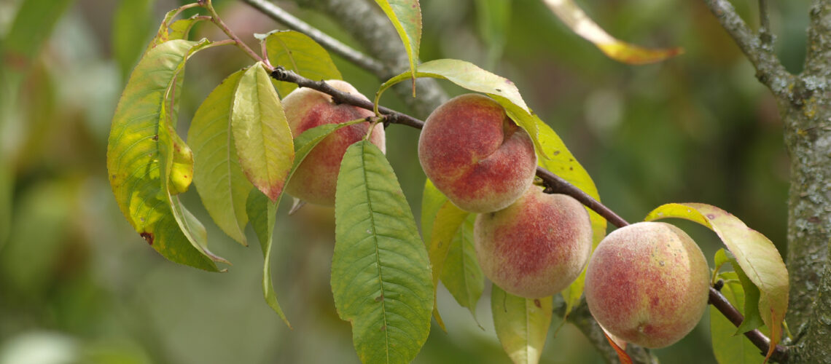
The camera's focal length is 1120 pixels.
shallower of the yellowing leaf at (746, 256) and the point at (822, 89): yellowing leaf at (746, 256)
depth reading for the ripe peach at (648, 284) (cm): 56.9
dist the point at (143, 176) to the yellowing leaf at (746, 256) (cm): 30.4
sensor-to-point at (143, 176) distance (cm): 56.7
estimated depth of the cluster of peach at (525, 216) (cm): 59.9
